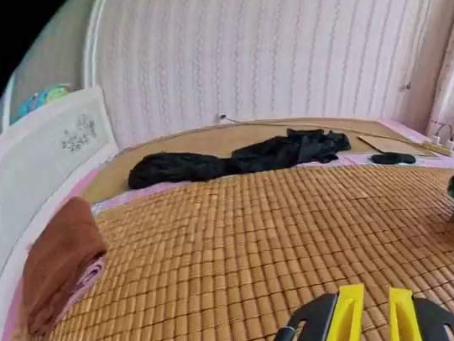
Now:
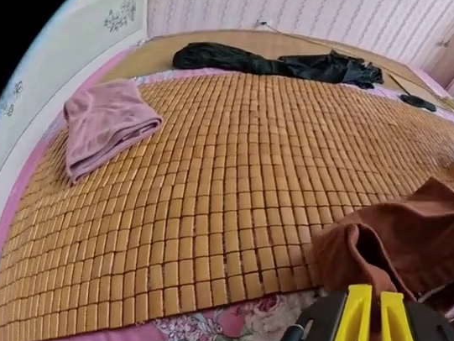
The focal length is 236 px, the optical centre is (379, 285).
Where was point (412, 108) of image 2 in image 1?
[386, 168]
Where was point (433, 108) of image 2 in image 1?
[412, 159]
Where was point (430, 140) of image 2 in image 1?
[413, 202]
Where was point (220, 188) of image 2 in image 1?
out of view
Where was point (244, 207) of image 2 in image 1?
out of view
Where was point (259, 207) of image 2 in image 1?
out of view
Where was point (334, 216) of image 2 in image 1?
out of view
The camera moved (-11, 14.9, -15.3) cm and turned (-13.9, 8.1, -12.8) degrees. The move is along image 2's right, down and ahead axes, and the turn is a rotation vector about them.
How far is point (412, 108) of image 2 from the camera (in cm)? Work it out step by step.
Same point in image 1: (386, 168)
Lens distortion: too large to triangulate
Estimated depth ≈ 92.4 cm
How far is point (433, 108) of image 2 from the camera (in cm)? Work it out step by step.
Same point in image 1: (412, 159)
Lens distortion: too large to triangulate
Estimated depth ≈ 103.5 cm
